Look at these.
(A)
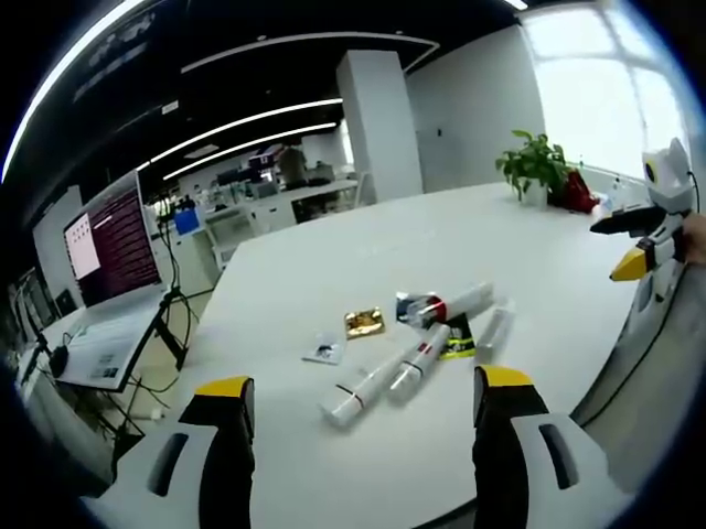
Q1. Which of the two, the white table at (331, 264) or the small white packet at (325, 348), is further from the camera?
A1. the white table

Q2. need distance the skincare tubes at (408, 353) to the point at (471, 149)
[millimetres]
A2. 3274 mm

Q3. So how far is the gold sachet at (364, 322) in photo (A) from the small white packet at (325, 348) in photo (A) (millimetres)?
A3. 84 mm

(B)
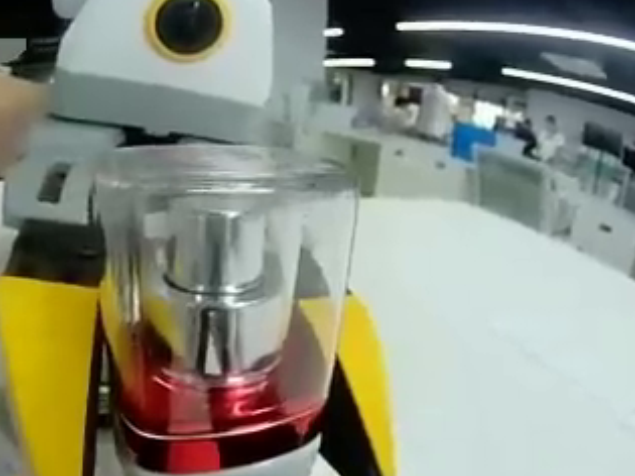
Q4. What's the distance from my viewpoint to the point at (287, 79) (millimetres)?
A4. 4550 mm

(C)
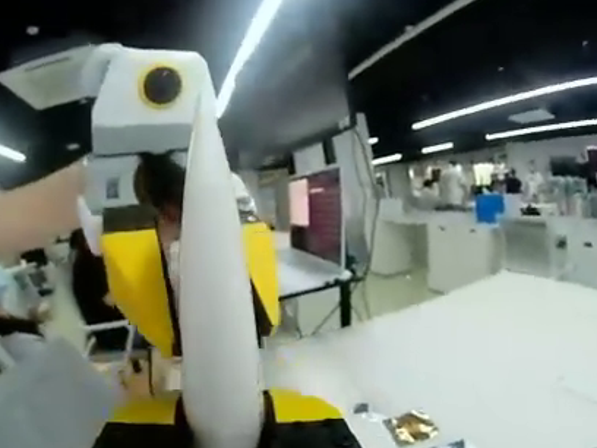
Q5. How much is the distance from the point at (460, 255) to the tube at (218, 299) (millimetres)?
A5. 2852 mm

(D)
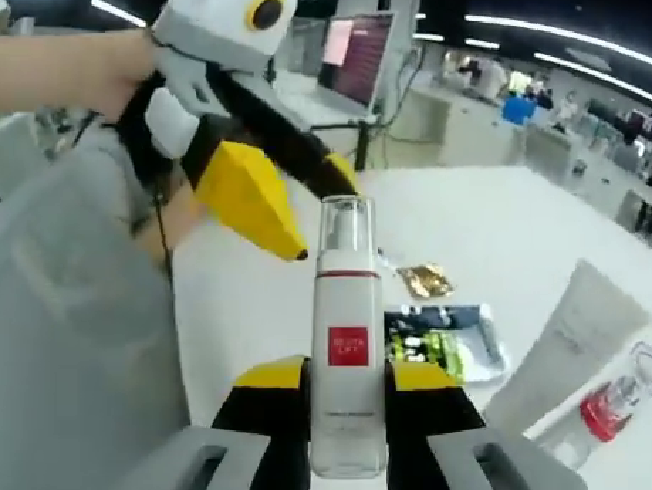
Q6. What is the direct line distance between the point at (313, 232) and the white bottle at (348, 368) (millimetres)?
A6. 381 mm

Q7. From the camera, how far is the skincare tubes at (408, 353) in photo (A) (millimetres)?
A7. 279 mm

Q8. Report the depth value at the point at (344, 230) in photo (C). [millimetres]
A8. 675 mm

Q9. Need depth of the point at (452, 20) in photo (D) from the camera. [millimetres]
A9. 3852 mm

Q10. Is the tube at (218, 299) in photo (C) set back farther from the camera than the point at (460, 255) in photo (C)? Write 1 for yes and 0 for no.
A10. 0

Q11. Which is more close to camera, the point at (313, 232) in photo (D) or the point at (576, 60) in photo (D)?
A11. the point at (313, 232) in photo (D)

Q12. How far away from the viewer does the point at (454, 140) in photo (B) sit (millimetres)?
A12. 2752 mm

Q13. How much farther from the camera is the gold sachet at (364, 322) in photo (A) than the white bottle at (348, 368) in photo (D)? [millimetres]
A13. 292 mm

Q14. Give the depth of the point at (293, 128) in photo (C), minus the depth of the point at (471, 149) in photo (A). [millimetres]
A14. -1934 mm

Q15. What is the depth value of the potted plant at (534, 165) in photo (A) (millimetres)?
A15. 707 mm

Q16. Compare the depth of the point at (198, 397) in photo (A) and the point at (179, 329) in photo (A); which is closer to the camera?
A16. the point at (198, 397) in photo (A)

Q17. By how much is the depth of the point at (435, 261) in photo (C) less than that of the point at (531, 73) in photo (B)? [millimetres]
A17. 1777 mm

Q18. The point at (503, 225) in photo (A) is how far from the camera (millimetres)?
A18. 673 mm

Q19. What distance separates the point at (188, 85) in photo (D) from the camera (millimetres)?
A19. 121 mm

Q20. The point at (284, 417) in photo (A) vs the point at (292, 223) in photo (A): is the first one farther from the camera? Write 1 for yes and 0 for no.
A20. 0

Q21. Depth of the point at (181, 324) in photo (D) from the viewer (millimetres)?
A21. 301 mm

